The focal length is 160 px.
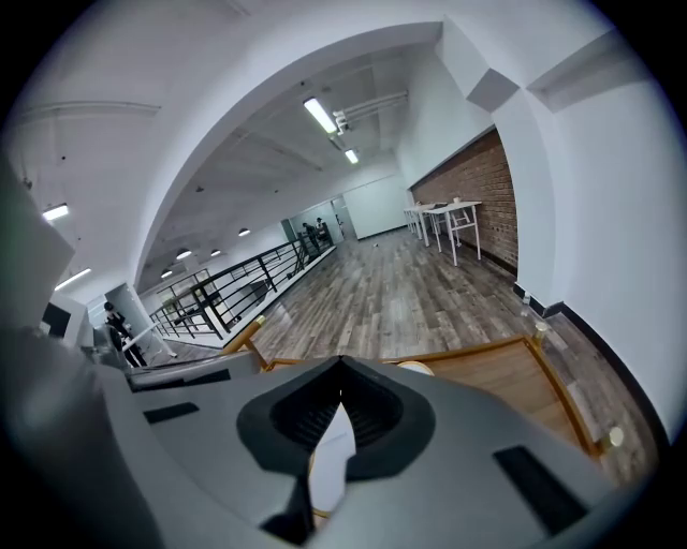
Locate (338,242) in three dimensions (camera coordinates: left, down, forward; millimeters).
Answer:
(93, -1329, 5730)

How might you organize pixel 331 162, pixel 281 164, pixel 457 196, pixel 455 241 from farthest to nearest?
1. pixel 331 162
2. pixel 281 164
3. pixel 455 241
4. pixel 457 196

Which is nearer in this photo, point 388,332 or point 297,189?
point 388,332

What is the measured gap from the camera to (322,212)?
5.479m

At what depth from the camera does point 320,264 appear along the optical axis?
502.5 cm

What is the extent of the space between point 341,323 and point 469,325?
47.44 inches

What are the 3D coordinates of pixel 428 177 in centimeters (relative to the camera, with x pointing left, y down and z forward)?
(-190.7, -223.7, 294.6)

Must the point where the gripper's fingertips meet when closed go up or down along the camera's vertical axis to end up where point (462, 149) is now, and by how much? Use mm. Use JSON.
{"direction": "up", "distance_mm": 1582}

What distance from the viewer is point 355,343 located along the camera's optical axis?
136.2cm

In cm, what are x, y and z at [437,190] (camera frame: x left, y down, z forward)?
(-194.7, -181.8, 276.7)

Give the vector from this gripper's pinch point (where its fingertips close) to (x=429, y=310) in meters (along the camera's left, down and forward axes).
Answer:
(-0.827, 0.230, 1.276)

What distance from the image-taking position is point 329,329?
169.8 centimetres

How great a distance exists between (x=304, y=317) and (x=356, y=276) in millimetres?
1252

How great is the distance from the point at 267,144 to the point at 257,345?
4.004m

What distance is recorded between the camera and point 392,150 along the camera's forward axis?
4537 mm

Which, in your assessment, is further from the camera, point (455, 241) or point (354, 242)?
point (354, 242)

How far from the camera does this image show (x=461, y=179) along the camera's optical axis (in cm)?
176.7

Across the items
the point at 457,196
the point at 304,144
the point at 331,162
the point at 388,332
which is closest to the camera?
the point at 388,332

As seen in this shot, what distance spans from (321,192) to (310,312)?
462.6 cm

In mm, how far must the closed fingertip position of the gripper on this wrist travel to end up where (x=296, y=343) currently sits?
1736

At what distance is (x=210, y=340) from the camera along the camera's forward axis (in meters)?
2.191

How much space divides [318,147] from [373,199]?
7.943ft

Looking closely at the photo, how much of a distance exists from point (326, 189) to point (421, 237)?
3.565 meters

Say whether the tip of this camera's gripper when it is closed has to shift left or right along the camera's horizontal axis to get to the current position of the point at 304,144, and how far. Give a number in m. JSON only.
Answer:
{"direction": "left", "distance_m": 0.934}

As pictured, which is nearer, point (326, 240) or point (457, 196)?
point (457, 196)

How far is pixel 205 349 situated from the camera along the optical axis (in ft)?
7.194

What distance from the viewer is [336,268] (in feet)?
12.764
